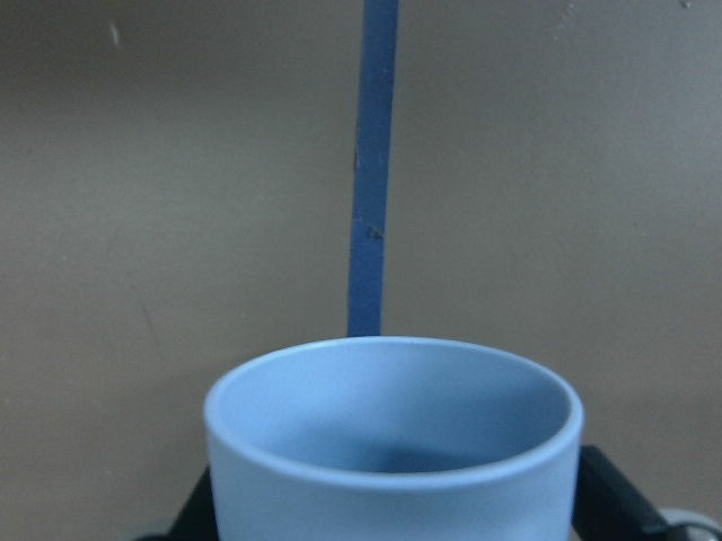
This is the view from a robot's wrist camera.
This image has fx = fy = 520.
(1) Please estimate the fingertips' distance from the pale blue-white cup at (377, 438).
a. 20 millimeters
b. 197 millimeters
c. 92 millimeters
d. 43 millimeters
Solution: a
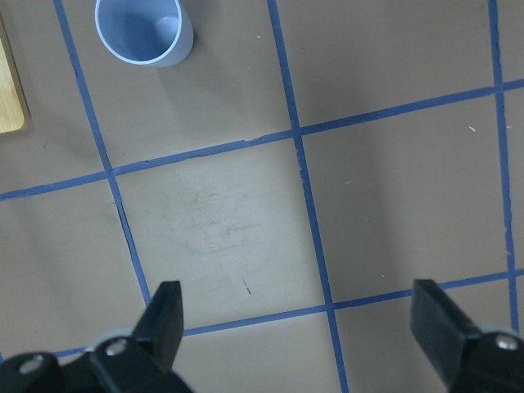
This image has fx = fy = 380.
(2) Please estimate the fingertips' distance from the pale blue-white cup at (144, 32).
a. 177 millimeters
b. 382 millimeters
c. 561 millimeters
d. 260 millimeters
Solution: b
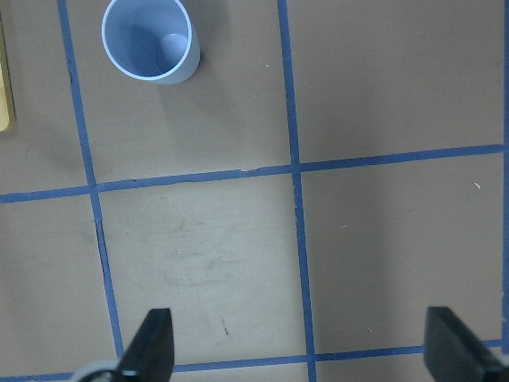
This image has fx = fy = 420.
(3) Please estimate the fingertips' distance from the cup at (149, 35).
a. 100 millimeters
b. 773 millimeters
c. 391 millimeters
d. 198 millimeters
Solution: c
